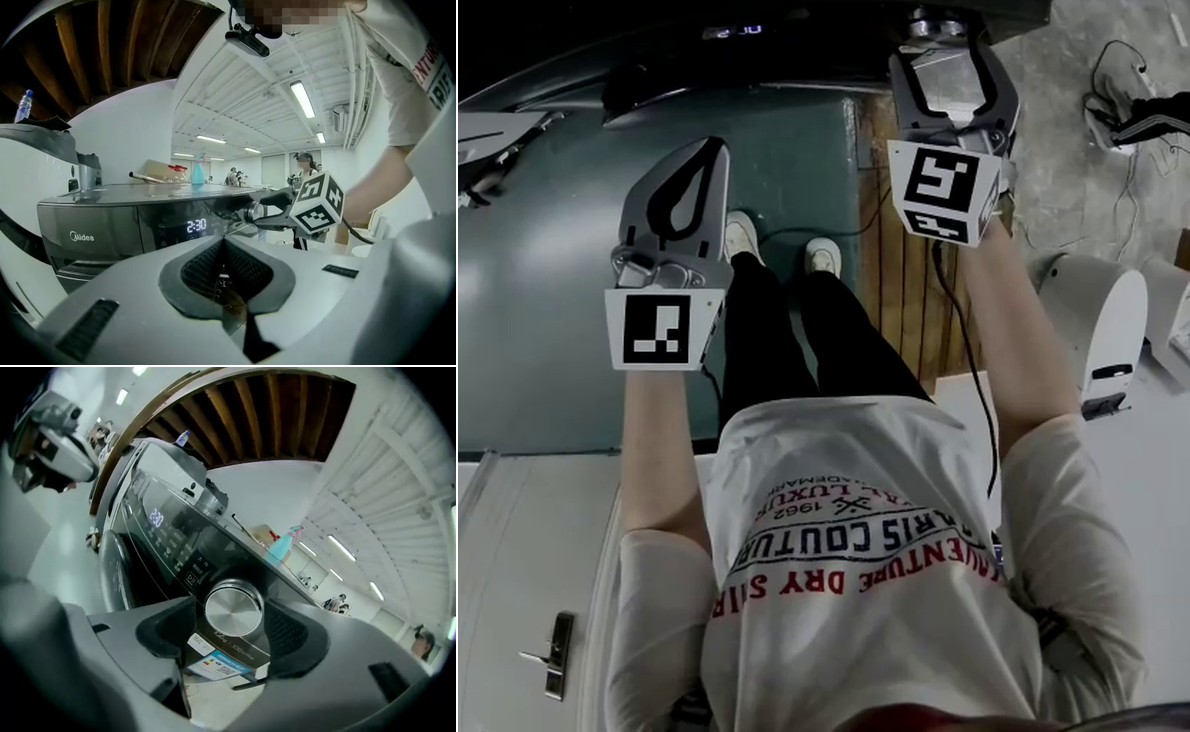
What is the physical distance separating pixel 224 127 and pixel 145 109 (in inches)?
108.72

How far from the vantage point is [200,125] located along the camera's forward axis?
11.055 feet

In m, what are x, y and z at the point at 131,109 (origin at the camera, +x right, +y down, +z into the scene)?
(-1.269, -0.963, 1.017)

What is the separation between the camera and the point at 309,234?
17.6cm

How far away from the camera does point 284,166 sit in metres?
4.546

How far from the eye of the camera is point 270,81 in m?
1.335

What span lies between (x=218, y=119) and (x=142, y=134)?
2170 millimetres

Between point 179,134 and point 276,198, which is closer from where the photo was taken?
point 276,198

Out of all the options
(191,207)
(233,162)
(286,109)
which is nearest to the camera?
(191,207)

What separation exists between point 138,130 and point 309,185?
1813mm

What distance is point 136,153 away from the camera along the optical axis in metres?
1.192

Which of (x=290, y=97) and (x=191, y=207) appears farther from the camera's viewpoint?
(x=290, y=97)

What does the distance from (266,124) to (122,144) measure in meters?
3.698

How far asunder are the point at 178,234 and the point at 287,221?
0.680 ft

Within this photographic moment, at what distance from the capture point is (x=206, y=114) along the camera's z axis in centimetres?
257.1

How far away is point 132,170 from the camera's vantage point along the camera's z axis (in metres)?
1.166

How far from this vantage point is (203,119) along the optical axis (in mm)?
2959

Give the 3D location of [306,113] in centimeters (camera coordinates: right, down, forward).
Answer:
(165.5, -142.0, 183.7)

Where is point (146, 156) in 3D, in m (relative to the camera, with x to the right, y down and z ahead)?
(-1.128, -0.358, 1.306)

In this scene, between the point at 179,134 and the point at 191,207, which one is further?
the point at 179,134

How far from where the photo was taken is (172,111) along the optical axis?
1.599 meters

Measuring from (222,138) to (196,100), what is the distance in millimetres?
2260

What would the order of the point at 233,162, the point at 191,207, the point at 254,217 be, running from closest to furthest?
the point at 191,207
the point at 254,217
the point at 233,162
